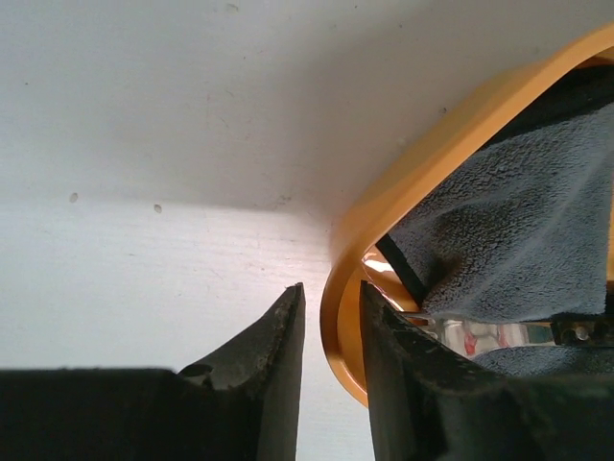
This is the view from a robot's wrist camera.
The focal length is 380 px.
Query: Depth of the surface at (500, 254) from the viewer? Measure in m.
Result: 0.156
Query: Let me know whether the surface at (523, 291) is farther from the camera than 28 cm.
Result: no
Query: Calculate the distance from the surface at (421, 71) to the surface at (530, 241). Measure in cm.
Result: 8.5
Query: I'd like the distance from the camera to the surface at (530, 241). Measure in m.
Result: 0.154
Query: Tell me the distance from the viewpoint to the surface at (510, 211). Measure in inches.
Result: 5.8
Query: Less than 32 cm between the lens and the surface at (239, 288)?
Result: yes
